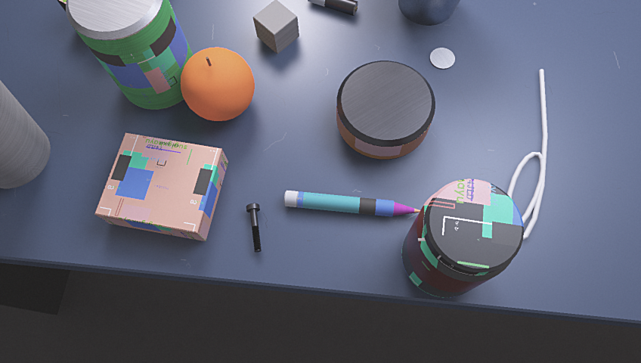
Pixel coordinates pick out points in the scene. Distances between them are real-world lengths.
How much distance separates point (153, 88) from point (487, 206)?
291 millimetres

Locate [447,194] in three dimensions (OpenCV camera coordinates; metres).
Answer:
(0.082, 0.008, 0.304)

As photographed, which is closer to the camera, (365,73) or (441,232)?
(441,232)

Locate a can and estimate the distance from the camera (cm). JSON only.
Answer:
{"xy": [135, 46], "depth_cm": 36.1}

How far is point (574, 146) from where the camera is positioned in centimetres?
42.4

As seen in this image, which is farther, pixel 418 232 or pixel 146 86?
pixel 146 86

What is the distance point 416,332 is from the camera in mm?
1069

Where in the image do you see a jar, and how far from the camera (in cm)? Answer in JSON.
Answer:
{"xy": [462, 238], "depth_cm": 29.4}

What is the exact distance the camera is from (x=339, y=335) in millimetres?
1071

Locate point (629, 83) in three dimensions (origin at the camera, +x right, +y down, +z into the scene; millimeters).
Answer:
(290, -92, 446)

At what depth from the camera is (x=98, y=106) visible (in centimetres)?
45.1

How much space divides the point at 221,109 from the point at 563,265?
1.017 ft

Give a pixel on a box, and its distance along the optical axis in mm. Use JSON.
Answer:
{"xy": [163, 187], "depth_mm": 389}

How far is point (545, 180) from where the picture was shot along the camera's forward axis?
41.3 cm

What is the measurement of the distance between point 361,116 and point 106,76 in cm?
25.5

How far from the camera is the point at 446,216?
0.30 metres

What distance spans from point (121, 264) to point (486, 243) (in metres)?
0.29

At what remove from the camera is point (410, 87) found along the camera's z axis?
1.344 feet

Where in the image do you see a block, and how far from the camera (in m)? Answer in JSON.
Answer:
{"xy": [277, 26], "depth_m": 0.443}

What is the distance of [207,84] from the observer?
1.284 ft
